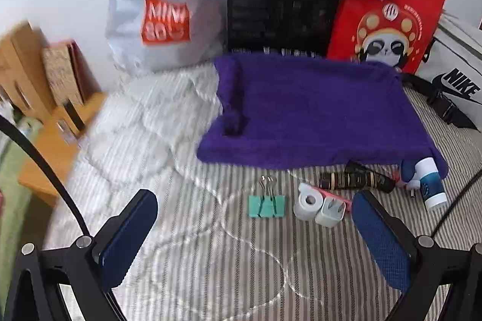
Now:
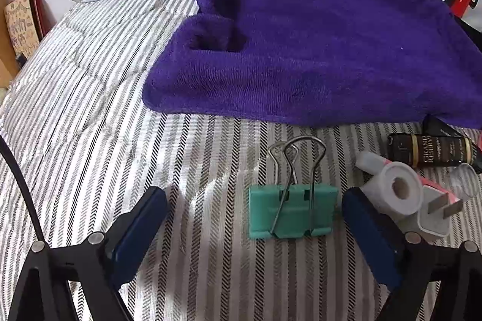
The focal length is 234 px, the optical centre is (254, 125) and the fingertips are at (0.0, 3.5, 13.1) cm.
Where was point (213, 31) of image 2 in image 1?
[231, 122]
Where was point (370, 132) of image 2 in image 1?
[310, 171]
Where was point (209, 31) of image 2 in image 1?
[229, 123]
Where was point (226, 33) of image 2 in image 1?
[237, 121]
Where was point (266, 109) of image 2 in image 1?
[258, 162]
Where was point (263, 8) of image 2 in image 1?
[258, 94]
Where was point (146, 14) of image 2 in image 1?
[184, 96]
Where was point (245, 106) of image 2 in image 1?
[248, 160]
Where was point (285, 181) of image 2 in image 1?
[262, 194]
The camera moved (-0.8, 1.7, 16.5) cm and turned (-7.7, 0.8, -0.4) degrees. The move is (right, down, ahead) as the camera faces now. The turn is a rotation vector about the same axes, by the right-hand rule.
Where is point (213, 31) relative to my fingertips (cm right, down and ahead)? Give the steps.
Match in image 1: (231, 122)
Lens distortion: too large to triangulate
Depth by eye ≈ 14.6 cm
Right of the camera ≈ -2.8 cm
Down from the camera ≈ -6.3 cm
Offset = (right, down, depth) - fingertips = (-2.8, -6.3, 14.6) - (0.0, 3.5, 13.1) = (-2.8, -9.8, 1.5) cm
Is that point where the fingertips would close? no
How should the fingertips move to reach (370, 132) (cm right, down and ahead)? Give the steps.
Match in image 1: (310, 171)
Lens distortion: too large to triangulate
Depth by eye ≈ 14.4 cm
Right of the camera ≈ 7.8 cm
Down from the camera ≈ 0.5 cm
Offset = (right, down, depth) - fingertips = (7.8, 0.5, 14.4) - (0.0, 3.5, 13.1) = (7.8, -3.0, 1.3) cm
Is that point where the fingertips would close? no
